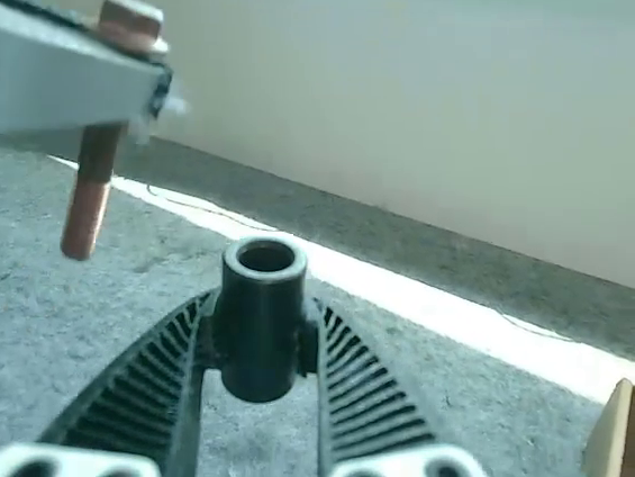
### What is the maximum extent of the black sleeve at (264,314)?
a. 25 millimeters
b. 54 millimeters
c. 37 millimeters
c

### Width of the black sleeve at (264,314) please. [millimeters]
20 millimeters

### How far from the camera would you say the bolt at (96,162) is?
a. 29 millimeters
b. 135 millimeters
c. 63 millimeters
b

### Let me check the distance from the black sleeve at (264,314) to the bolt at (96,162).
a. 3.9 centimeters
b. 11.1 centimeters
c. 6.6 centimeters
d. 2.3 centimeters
c

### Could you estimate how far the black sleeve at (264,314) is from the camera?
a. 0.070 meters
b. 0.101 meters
b

